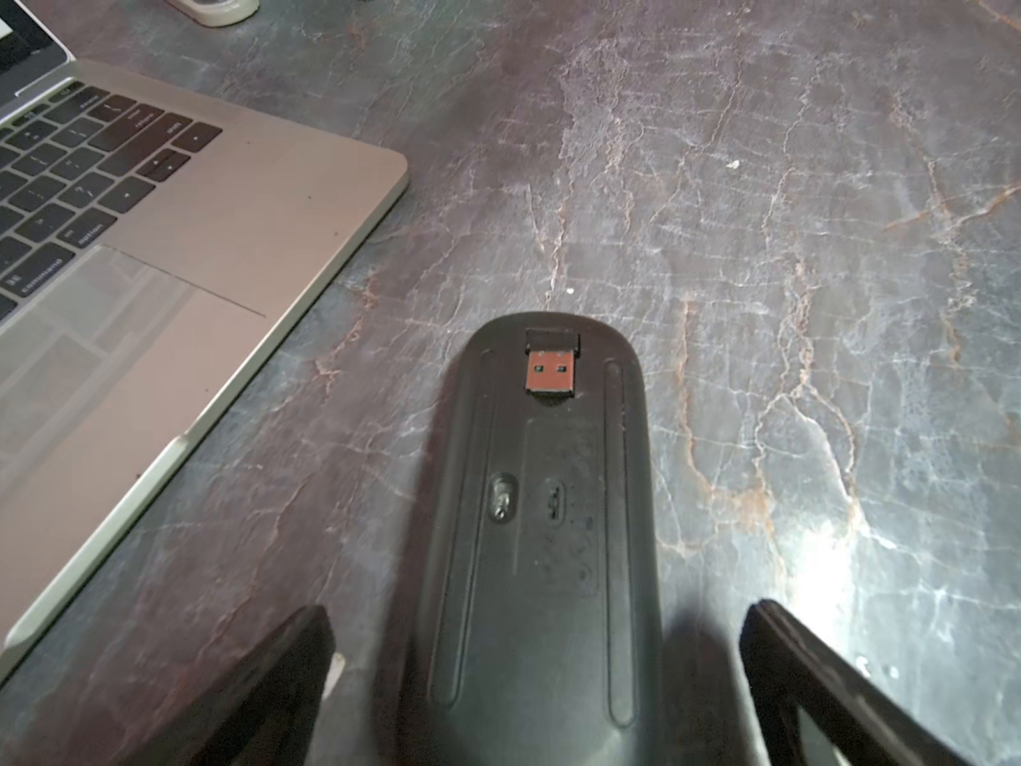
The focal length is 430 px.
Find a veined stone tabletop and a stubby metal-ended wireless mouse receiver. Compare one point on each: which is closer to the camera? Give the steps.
Veined stone tabletop: at (857, 265), depth ≈ 15.6 cm
Stubby metal-ended wireless mouse receiver: at (551, 371), depth ≈ 11.1 cm
Compare the depths: 11.1 < 15.6
Closer to the camera: stubby metal-ended wireless mouse receiver
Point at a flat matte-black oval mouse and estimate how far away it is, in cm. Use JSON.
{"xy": [538, 530], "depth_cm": 9.4}
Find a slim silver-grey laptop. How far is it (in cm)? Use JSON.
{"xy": [127, 318], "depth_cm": 14.8}
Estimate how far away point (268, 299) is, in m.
0.148
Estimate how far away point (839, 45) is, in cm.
22.4
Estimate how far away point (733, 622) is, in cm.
10.7
